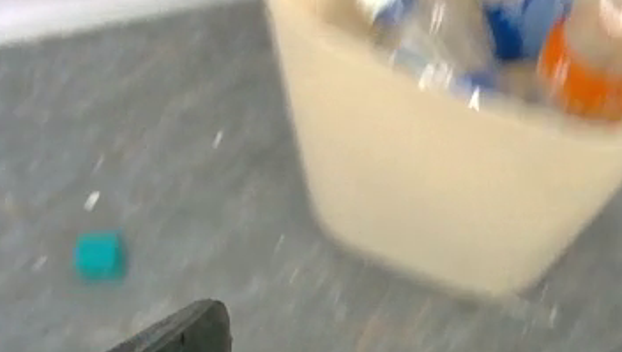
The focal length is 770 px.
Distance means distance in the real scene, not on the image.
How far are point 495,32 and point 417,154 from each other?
0.507ft

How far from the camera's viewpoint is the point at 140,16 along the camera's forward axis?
25.82 inches

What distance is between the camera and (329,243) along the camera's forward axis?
0.556 m

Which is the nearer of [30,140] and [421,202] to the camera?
[421,202]

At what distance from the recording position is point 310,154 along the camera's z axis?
16.74 inches

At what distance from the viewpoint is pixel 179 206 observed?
574 millimetres

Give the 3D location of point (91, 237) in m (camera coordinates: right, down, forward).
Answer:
(-0.142, 0.042, 0.539)

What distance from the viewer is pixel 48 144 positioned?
1.975 feet

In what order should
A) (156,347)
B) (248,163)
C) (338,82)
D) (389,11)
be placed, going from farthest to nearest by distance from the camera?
1. (248,163)
2. (389,11)
3. (338,82)
4. (156,347)

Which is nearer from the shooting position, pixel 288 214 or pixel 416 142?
pixel 416 142

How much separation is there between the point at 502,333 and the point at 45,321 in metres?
0.308

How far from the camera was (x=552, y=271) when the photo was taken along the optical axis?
1.761 feet

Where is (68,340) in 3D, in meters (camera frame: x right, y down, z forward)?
(-0.156, 0.109, 0.533)

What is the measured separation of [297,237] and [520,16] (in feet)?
0.726

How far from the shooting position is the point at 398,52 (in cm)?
45.1

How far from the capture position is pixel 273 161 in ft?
1.929

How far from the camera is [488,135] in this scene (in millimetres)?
320

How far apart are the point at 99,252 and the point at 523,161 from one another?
0.312 meters

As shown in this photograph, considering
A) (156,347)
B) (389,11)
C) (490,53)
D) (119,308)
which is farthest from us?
(119,308)

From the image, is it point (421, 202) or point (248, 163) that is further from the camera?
point (248, 163)

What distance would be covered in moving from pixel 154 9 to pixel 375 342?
0.328 metres

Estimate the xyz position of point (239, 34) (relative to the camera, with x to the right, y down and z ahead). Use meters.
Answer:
(-0.054, -0.113, 0.642)

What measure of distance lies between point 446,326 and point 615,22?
241 mm
